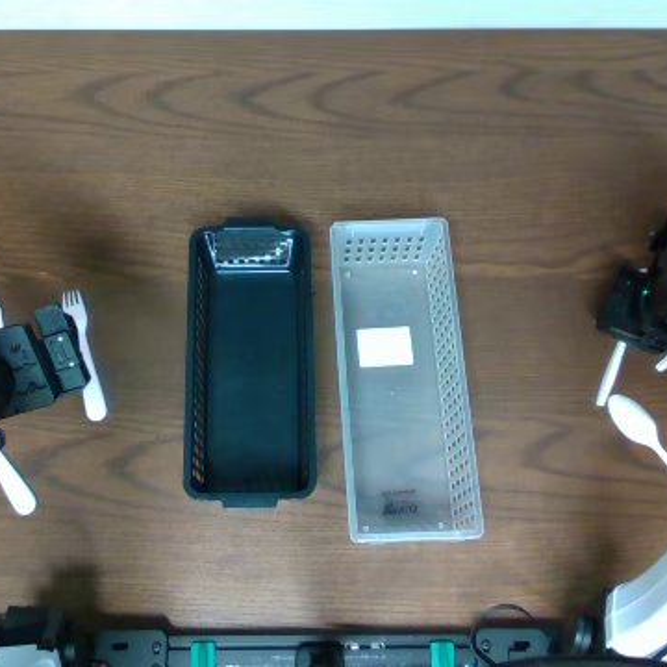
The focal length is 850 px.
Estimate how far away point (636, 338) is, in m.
0.85
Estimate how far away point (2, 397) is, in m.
0.58
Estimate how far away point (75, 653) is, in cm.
70.0
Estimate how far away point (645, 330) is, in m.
0.84
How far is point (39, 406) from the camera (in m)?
0.62
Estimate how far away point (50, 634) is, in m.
0.68
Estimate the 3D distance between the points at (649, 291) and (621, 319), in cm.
5.6
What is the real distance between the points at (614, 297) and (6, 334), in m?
0.59
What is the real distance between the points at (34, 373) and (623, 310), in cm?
58.3
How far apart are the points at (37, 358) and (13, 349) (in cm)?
1.8
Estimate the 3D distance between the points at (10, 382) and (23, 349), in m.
0.03
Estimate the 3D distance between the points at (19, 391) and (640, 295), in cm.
59.0
